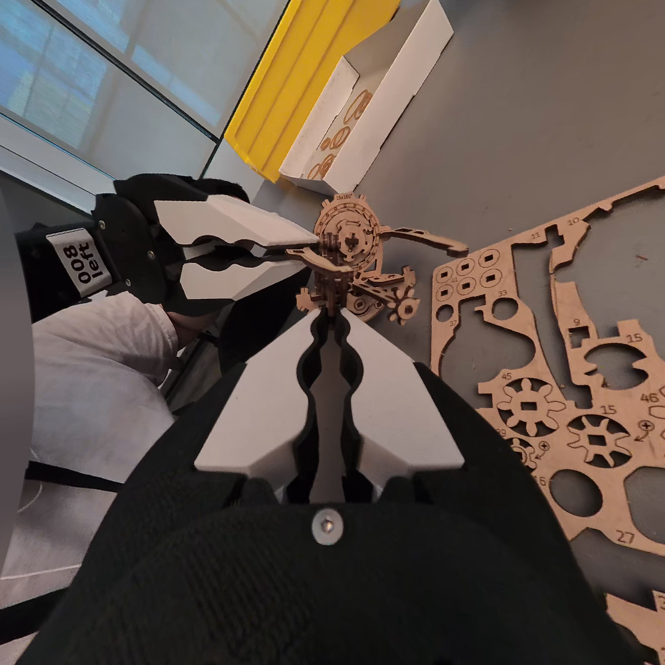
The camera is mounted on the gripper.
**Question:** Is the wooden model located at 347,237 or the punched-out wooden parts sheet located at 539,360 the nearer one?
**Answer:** the punched-out wooden parts sheet

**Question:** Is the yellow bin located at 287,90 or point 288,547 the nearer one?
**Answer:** point 288,547

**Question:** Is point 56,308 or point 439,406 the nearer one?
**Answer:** point 439,406

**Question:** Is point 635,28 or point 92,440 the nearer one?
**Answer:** point 635,28

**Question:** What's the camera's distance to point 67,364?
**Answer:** around 11.4 in

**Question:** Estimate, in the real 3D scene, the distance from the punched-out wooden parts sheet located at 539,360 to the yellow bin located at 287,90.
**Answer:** around 17.4 in

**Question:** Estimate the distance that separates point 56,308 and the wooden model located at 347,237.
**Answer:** around 6.8 in

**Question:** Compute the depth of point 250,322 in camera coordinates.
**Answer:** around 12.5 in

